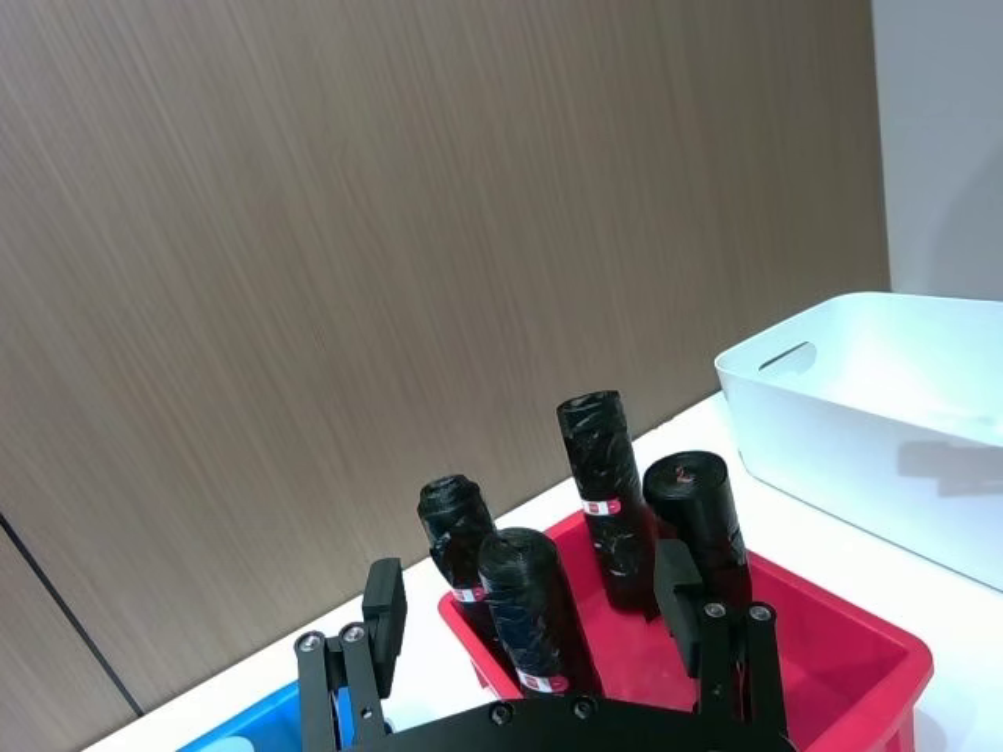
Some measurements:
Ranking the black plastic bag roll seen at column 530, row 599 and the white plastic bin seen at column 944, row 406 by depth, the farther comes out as the white plastic bin.
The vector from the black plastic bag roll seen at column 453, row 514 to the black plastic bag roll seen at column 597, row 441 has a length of 11.2 cm.
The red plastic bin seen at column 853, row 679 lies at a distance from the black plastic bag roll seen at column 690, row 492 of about 14.8 cm.
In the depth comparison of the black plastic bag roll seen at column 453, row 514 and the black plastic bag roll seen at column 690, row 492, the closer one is the black plastic bag roll seen at column 690, row 492.
